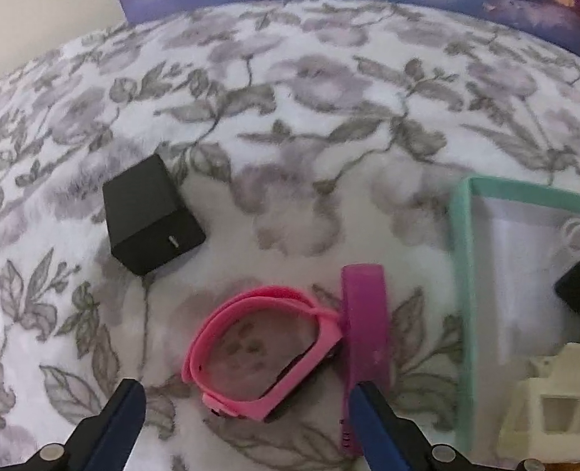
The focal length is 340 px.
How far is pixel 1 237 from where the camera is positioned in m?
0.185

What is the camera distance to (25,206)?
0.630ft

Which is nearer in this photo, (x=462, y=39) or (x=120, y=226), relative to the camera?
(x=120, y=226)

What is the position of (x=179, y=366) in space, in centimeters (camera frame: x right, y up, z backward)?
(-5.0, -5.9, -14.1)

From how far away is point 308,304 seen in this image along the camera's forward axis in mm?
137

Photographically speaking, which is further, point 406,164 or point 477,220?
point 406,164

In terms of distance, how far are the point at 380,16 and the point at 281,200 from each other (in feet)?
0.765

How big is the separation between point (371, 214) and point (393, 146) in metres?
0.048

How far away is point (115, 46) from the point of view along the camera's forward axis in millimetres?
307

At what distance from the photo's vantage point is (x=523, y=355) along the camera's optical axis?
0.414ft

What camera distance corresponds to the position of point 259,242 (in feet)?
0.549

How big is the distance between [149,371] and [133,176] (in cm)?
10.0

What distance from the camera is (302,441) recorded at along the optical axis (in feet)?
0.400

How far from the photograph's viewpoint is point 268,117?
208mm

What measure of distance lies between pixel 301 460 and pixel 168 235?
4.64 inches

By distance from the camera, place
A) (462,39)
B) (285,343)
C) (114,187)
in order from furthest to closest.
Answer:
1. (462,39)
2. (114,187)
3. (285,343)

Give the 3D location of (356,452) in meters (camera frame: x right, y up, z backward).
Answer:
(0.029, -0.084, -0.114)
